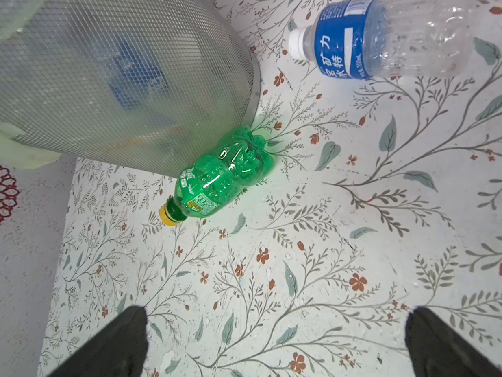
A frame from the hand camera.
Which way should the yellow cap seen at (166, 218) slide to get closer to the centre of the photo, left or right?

right

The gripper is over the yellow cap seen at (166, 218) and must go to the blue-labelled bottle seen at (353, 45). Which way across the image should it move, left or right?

right

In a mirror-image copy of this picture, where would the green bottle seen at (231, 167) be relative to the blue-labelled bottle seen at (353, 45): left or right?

right

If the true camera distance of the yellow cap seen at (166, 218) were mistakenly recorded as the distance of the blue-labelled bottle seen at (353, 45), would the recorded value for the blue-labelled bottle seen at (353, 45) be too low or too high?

too high

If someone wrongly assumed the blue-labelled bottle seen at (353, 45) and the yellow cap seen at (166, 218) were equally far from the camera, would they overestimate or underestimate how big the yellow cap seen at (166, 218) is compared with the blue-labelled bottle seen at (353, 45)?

underestimate

